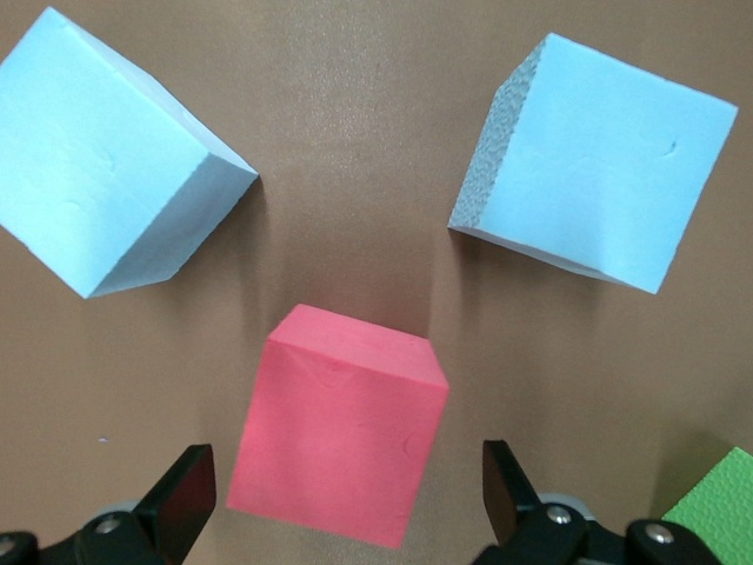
Reading the objects left to right like words in a sentence, does the light blue block at (119,183) come before or after the green block at (718,509)?
Answer:
before
Moving the light blue block at (119,183) which way, right or left, would make it more off-centre in the picture?
Answer:
left
If you spun the picture half a turn, which of the light blue block at (119,183) or the green block at (718,509) would sit lower in the frame?
Answer:
the light blue block
Which has less clearance from the photo's top edge, the pink block at (348,399) or the green block at (718,509)?
Answer:
the pink block
Pushing the green block at (718,509) in a straight line until it touches the pink block at (348,399): which way does the green block at (718,509) travel in the camera's view, right or left?
Answer:
left
Does `assert z(the light blue block at (119,183)) <= z(the green block at (718,509))` pass, with z the distance along the camera's optical axis?
Answer:
yes
